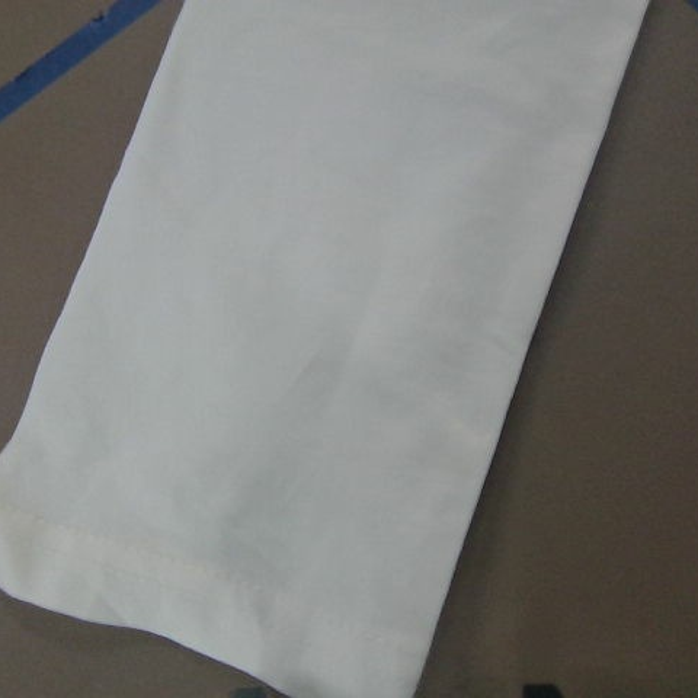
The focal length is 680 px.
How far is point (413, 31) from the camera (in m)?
0.192
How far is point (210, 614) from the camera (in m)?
0.162
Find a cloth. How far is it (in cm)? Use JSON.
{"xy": [237, 473], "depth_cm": 16.9}
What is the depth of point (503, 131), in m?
0.182
